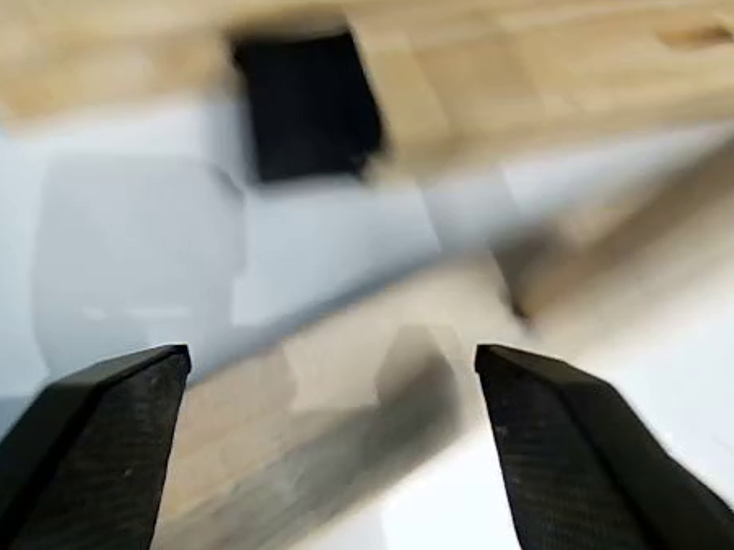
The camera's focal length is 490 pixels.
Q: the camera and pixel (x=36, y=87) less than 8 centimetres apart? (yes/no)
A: No.
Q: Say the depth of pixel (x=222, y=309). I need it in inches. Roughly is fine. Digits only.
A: 5
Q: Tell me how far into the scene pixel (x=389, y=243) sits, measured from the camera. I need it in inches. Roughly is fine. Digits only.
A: 5
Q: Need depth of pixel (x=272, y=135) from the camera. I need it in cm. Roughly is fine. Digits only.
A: 13
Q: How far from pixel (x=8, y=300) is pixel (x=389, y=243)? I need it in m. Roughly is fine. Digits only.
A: 0.09
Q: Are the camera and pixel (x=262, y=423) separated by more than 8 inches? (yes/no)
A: No.
